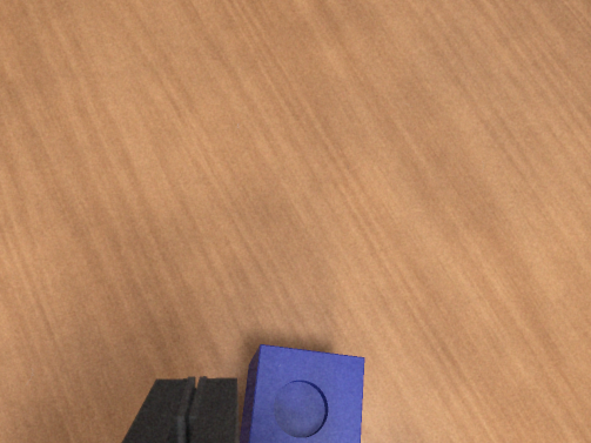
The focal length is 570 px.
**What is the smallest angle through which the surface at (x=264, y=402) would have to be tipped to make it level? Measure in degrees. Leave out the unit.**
0

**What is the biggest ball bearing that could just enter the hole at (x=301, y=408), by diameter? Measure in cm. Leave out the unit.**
2.1

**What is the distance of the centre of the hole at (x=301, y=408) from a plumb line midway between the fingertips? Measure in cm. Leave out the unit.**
3.7

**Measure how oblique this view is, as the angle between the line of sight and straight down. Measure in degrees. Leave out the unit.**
24

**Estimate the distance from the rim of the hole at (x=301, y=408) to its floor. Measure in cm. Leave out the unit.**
0.6

